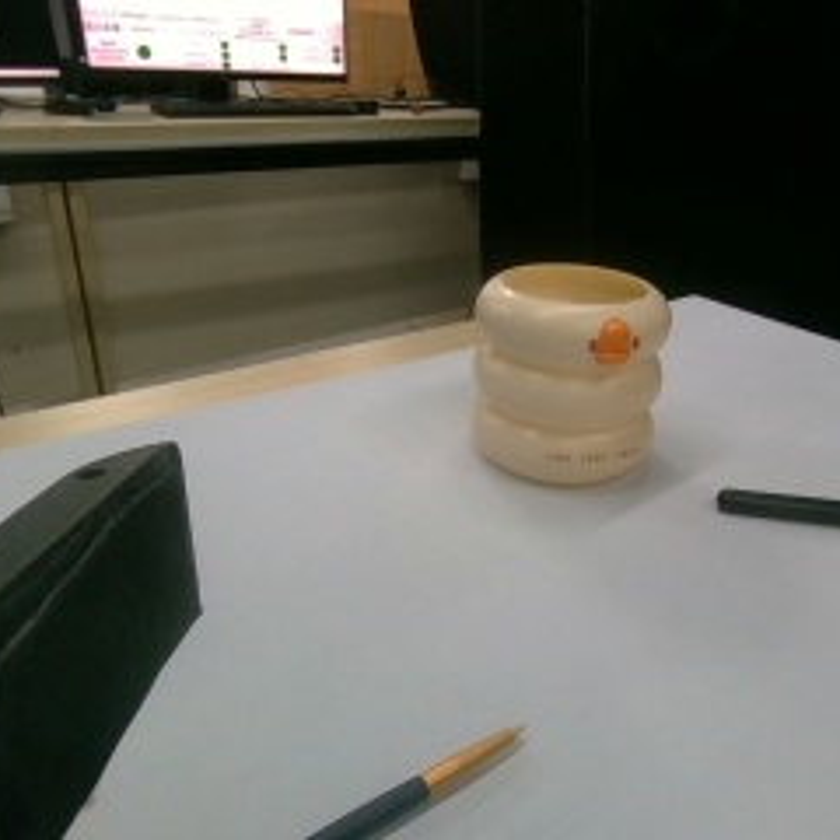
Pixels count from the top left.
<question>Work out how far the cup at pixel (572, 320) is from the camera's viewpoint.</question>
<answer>About 14.4 inches</answer>
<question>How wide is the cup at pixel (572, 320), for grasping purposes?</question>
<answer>About 3.7 inches</answer>
